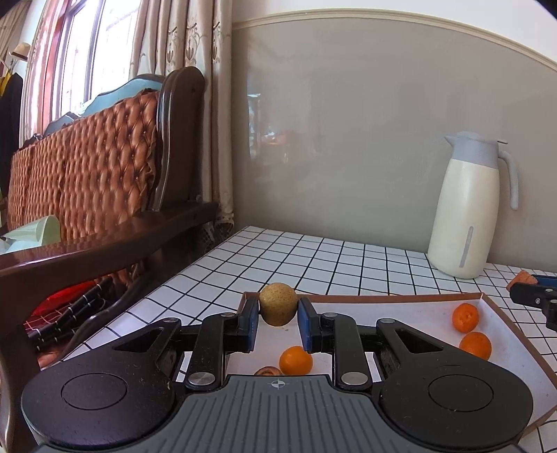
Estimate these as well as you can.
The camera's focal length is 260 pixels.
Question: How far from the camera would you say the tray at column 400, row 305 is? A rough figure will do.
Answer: 11 in.

